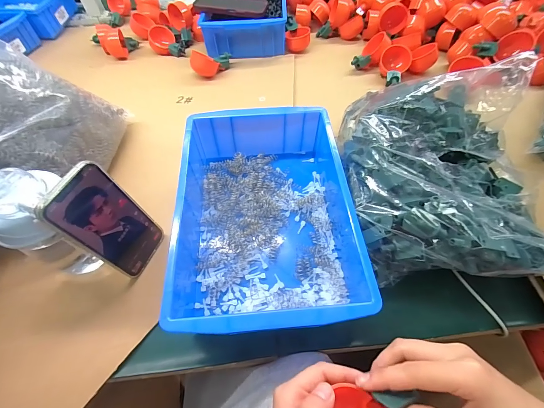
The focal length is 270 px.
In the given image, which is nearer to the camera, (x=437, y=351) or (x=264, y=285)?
(x=437, y=351)

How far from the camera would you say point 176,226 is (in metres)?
0.30

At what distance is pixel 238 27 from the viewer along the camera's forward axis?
64.3 cm

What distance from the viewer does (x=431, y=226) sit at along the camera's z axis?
0.29 metres

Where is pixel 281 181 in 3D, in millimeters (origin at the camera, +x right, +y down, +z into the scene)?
(15, -35, 421)

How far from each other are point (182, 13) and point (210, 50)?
5.28 inches

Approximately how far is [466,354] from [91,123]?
1.695 feet

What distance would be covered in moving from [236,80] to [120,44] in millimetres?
299

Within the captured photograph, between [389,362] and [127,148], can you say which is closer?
[389,362]

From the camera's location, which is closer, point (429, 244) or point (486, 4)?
point (429, 244)

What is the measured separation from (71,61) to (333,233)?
833 mm

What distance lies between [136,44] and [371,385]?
884 millimetres

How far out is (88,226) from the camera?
0.931 feet

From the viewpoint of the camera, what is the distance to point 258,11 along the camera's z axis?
0.65 metres

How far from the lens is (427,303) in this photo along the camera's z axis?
1.118 feet

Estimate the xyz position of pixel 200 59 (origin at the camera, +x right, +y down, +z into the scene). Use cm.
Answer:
(-16.1, -32.4, 61.1)

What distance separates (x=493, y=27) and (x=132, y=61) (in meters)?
0.83

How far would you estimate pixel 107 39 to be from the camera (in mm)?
653

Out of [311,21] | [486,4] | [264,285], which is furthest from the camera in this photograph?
[311,21]

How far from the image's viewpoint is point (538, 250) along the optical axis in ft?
0.98

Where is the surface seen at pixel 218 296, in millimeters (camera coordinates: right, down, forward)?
(-65, 113, 331)

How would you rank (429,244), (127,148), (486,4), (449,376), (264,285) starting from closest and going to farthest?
(449,376)
(429,244)
(264,285)
(127,148)
(486,4)

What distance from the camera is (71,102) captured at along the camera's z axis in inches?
15.09
